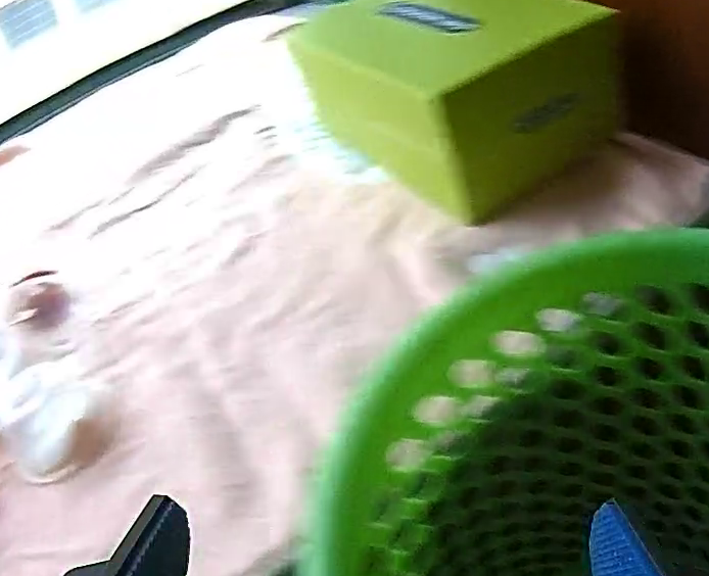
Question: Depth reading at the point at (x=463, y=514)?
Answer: About 26.7 cm.

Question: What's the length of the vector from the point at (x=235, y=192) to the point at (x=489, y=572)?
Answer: About 31.3 cm.

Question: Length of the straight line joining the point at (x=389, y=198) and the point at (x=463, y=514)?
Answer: About 21.1 cm.

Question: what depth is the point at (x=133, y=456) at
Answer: About 28.9 cm.

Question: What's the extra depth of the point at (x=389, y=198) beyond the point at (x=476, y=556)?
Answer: About 11.6 cm.

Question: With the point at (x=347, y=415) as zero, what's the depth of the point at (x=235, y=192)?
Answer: About 24.4 cm.

